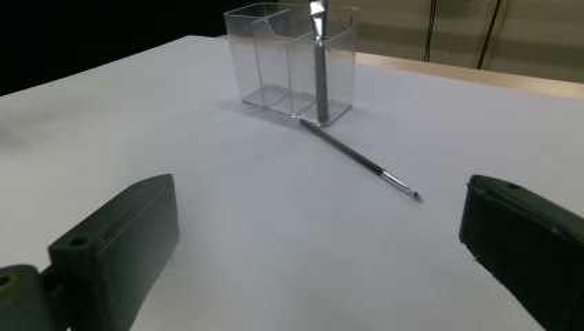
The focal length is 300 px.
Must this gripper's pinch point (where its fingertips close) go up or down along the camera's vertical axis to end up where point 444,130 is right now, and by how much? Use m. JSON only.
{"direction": "up", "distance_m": 0.042}

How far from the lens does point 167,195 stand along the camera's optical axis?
0.267 feet

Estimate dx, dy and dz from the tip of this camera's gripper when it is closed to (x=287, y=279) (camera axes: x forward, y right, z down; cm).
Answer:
(6.3, -1.1, 5.9)

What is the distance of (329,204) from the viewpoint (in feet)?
0.72

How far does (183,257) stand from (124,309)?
13.9cm

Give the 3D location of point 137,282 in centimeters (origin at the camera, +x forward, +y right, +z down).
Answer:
(6.8, -3.5, 2.7)

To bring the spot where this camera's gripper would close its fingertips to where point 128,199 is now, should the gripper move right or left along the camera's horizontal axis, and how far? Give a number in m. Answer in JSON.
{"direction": "left", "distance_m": 0.049}

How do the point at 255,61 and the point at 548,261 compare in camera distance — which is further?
the point at 255,61

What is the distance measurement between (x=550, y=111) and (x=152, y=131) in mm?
410

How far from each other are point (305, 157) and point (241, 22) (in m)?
0.15

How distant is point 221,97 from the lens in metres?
0.39

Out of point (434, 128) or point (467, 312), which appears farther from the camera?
point (434, 128)

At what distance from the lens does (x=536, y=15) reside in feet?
3.52

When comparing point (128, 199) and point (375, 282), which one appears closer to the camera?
point (128, 199)

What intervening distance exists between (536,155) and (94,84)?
22.29 inches

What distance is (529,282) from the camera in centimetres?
6.5

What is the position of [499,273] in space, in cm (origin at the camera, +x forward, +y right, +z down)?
(7.4, 5.2, 2.7)

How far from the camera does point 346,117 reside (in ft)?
1.04

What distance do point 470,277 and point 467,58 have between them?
1.39 m

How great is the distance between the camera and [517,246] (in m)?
0.07

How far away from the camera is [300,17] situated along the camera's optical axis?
0.32 metres

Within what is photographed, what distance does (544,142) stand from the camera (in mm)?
252

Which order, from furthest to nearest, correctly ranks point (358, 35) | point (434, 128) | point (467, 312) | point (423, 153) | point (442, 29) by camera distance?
point (358, 35), point (442, 29), point (434, 128), point (423, 153), point (467, 312)

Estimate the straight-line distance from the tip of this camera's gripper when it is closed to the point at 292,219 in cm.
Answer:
10.4

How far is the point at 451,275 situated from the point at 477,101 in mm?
227

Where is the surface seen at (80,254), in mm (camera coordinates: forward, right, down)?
(55, -39, 17)

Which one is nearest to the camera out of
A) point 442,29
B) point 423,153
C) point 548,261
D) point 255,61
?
point 548,261
